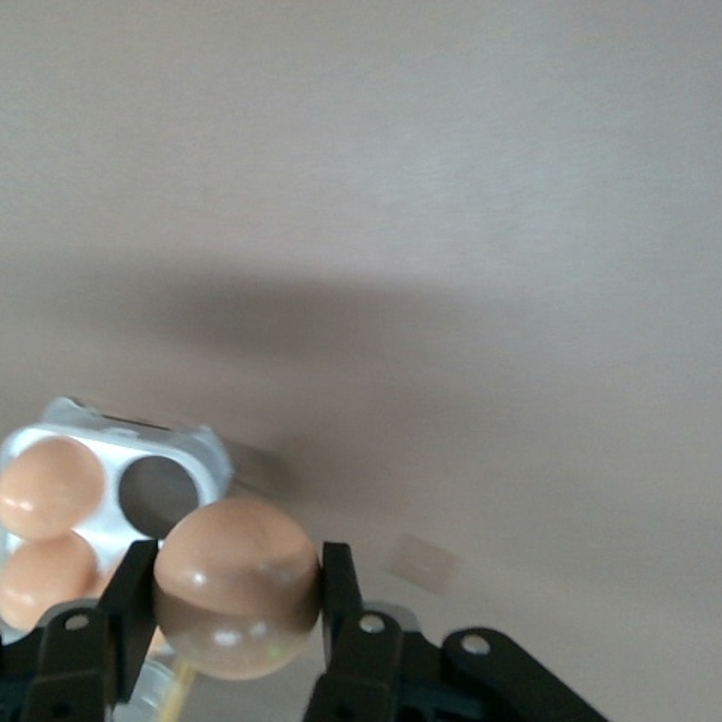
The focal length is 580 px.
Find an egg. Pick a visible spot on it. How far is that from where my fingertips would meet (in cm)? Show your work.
Where the fingertips would meet: pixel (243, 575), depth ≈ 16.4 cm
Egg: pixel (236, 587), depth ≈ 13.3 cm
Ahead = object depth − fingertip depth = 13.3 − 16.4 = -3.1 cm
Right of the fingertips ≈ 0.0 cm
Down from the fingertips ≈ -0.8 cm
Distance = √(ahead² + right² + down²) = √((-3.1)² + 0.0² + (-0.8)²) = 3.2 cm
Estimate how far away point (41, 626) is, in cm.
11.9
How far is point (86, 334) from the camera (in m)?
0.280
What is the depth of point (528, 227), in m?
0.241
